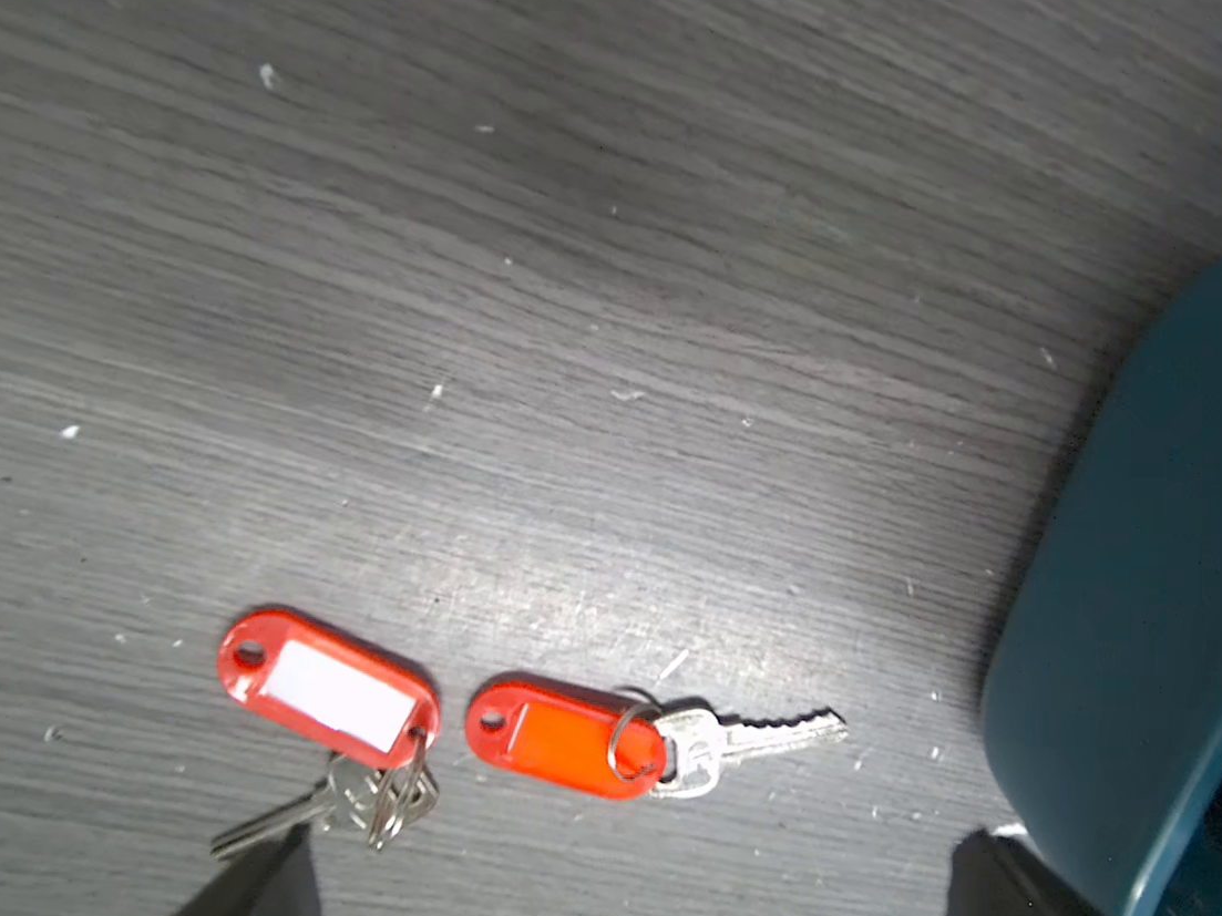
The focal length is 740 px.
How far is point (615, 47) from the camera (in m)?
0.13
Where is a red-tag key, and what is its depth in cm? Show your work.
Pixel: (300, 671)
Edge pixels: (226, 638), (434, 737)
Size in the image = √((434 - 226)² + (737 - 638)²) = 230 px
Actual size ≈ 4.8 cm
Depth = focal length · actual size / size in the image = 740 · 4.8 / 230 = 15.4 cm
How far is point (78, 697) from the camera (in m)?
0.16
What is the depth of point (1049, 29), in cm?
14.2
